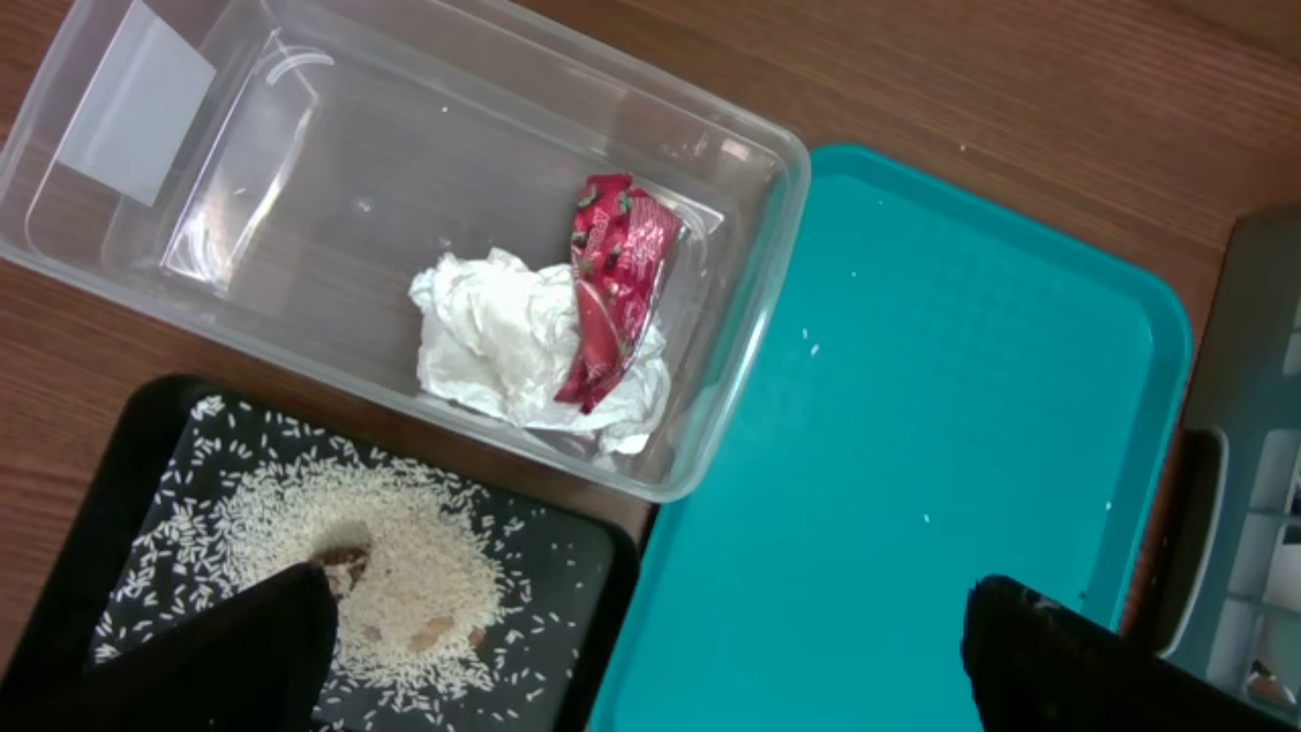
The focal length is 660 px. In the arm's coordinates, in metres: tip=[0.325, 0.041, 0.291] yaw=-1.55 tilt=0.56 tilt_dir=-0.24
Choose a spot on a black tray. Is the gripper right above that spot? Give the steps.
Black tray: pixel (572, 550)
Going straight down, the gripper lands at: (574, 474)
Gap right in the picture ≈ 0.003 m
Gap up in the picture ≈ -0.048 m
Picture right, in the arm's axes = (cos(yaw), sin(yaw)) = (cos(-1.55), sin(-1.55)) = (0.021, -1.000)
Picture up, in the arm's axes = (-sin(yaw), cos(yaw)) = (1.000, 0.021)
Move = gap right × picture right + gap up × picture up = 0.003 × (0.021, -1.000) + (-0.048) × (1.000, 0.021) = (-0.048, -0.004) m
New position = tip + move = (0.325, 0.041) + (-0.048, -0.004) = (0.277, 0.037) m
Length of the move = √((-0.048)² + (-0.004)²) = 0.048 m
Lined up (within 0.02 m)? 0.048 ≥ 0.02, so no
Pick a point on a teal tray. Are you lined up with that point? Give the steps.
Teal tray: pixel (942, 454)
Going straight down, the gripper lands at: (574, 474)
Gap right in the picture ≈ 0.235 m
Gap up in the picture ≈ 0.007 m
Picture right, in the arm's axes = (cos(yaw), sin(yaw)) = (cos(-1.55), sin(-1.55)) = (0.021, -1.000)
Picture up, in the arm's axes = (-sin(yaw), cos(yaw)) = (1.000, 0.021)
Move = gap right × picture right + gap up × picture up = 0.235 × (0.021, -1.000) + 0.007 × (1.000, 0.021) = (0.012, -0.235) m
New position = tip + move = (0.325, 0.041) + (0.012, -0.235) = (0.337, -0.194) m
Length of the move = √(0.012² + (-0.235)²) = 0.235 m
Lined up (within 0.02 m)? 0.235 ≥ 0.02, so no
